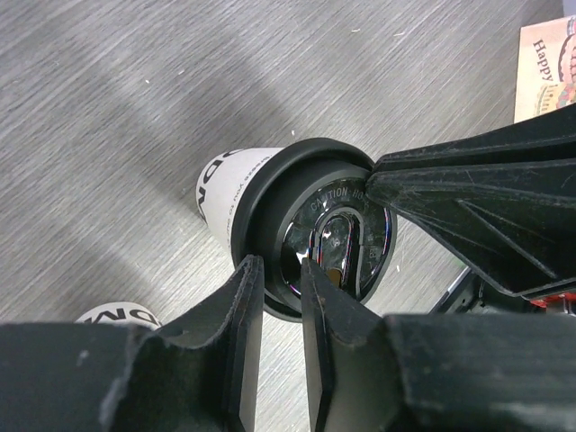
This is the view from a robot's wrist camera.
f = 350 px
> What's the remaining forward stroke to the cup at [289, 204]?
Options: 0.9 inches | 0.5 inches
0.5 inches
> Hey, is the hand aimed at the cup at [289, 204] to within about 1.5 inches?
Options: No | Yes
Yes
